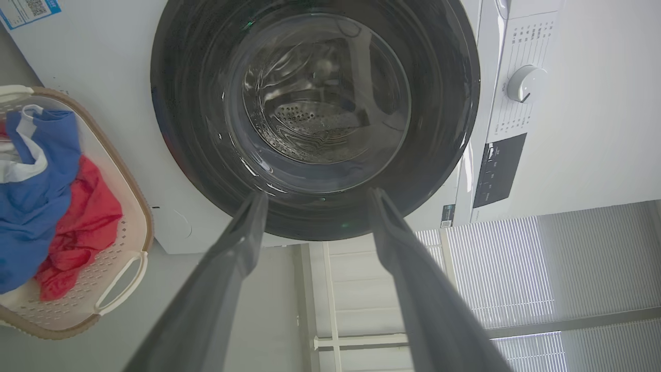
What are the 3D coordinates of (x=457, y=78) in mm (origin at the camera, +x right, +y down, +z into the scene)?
(183, -141, 352)

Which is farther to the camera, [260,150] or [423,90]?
[260,150]

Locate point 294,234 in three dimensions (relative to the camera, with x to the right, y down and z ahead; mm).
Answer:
(-69, 114, 518)

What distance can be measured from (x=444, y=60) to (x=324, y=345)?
209.4 cm

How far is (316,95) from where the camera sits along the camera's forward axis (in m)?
0.437

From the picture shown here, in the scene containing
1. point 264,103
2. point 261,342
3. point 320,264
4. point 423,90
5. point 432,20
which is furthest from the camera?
point 320,264

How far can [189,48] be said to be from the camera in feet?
1.128

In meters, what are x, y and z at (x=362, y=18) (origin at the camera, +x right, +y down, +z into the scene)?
(0.048, -0.221, 0.344)

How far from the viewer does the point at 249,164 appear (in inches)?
18.32

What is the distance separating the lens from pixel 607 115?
1.489 ft

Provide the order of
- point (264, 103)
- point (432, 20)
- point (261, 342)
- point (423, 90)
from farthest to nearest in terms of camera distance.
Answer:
point (261, 342) → point (264, 103) → point (423, 90) → point (432, 20)

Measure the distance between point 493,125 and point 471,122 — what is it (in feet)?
0.321

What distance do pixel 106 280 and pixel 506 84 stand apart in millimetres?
717

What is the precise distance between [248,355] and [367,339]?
3.458ft

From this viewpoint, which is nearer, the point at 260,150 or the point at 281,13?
the point at 281,13

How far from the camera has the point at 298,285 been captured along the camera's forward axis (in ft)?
5.951

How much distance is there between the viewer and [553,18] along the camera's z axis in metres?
0.355

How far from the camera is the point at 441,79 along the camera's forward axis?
0.360 metres

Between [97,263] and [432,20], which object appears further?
[97,263]

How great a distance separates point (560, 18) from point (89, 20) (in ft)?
2.289

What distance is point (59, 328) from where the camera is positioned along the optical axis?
0.296 metres

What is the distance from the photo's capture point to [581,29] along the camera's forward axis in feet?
1.204

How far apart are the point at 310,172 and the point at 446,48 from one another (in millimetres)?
313
